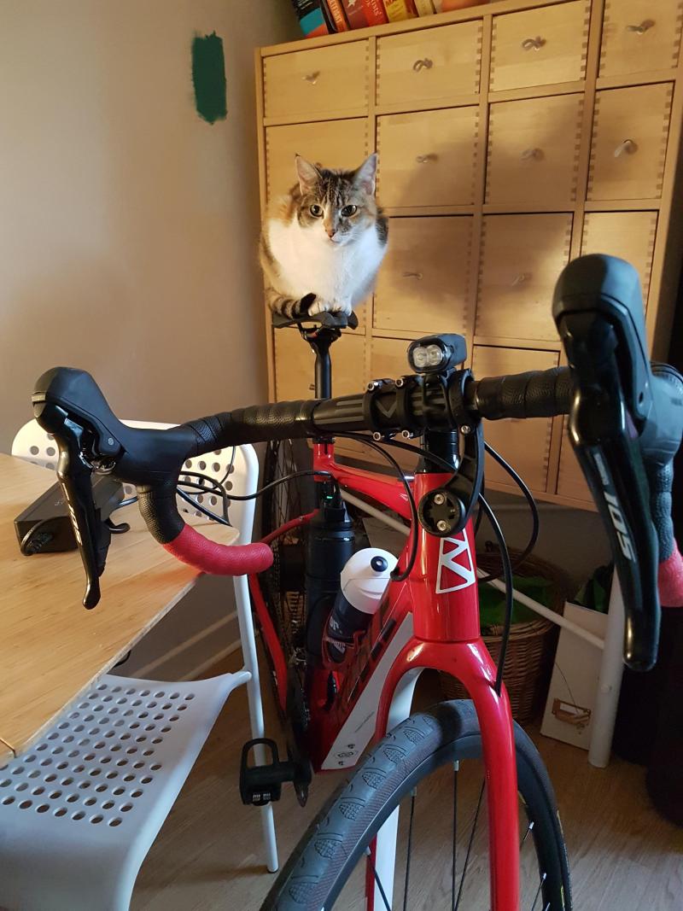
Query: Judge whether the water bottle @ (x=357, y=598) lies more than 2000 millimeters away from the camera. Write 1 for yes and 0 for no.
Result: 0
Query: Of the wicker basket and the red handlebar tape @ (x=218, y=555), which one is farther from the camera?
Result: wicker basket
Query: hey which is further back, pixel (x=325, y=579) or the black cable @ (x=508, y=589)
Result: pixel (x=325, y=579)
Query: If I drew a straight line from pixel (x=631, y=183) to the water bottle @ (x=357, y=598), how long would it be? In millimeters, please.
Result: 656
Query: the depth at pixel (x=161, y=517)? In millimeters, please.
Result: 656
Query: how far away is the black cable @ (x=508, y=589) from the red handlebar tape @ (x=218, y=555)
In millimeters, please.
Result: 249
